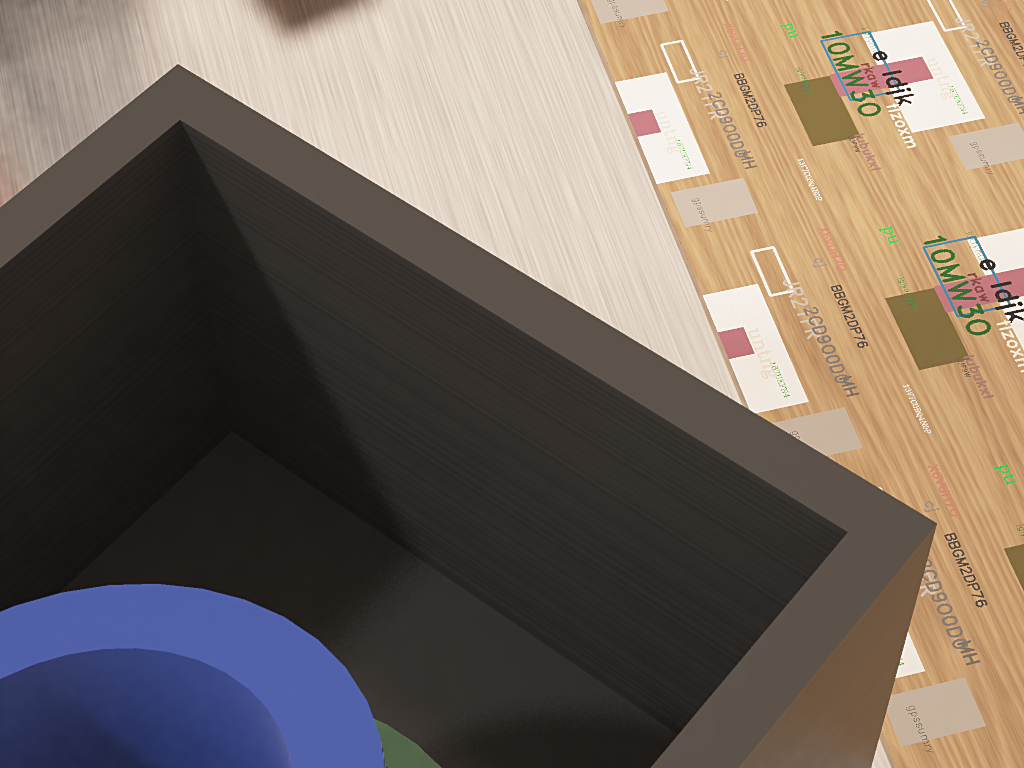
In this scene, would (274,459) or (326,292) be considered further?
(274,459)

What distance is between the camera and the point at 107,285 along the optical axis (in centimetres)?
51.0

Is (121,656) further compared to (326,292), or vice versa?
(326,292)

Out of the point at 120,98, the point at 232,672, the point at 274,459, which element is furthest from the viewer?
the point at 120,98

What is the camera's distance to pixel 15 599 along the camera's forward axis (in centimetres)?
54.8

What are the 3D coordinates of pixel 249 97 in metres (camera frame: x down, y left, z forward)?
(-0.085, 0.078, 0.671)

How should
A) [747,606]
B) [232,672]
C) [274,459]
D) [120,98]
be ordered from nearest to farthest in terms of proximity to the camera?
[232,672] < [747,606] < [274,459] < [120,98]

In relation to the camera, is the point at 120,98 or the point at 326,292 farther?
the point at 120,98

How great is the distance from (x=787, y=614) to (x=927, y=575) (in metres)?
1.211

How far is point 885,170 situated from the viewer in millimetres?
1841

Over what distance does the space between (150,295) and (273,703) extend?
135mm

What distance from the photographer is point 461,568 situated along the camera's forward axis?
55.7cm

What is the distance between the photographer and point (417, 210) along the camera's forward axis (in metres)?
0.484

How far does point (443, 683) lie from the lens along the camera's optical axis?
1.797 feet

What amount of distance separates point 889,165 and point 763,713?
58.12 inches

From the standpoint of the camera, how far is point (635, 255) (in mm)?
634

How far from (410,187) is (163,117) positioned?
0.514 ft

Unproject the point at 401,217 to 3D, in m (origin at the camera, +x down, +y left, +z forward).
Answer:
(-0.035, 0.024, 0.483)

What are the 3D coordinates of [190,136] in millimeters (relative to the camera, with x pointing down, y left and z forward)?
(-55, 71, 502)

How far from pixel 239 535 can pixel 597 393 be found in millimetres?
146

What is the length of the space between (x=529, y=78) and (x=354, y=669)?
0.684 ft

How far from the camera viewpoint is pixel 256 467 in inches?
23.08

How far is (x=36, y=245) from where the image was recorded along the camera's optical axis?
0.480 meters
